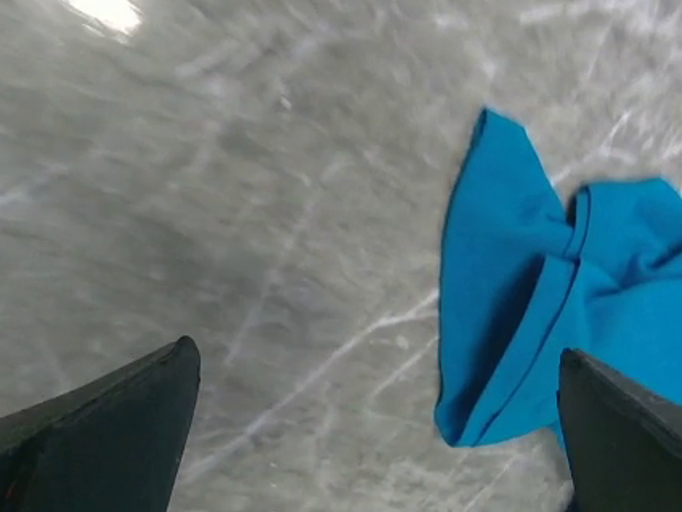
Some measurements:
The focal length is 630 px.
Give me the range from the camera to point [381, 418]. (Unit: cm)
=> About 29.9 centimeters from the camera.
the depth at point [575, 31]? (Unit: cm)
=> Close to 29.1 centimeters.
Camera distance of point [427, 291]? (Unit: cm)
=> I'd say 29.2 centimeters.
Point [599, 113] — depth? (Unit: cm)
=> Looks like 30.9 centimeters.
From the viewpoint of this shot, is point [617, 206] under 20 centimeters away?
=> no
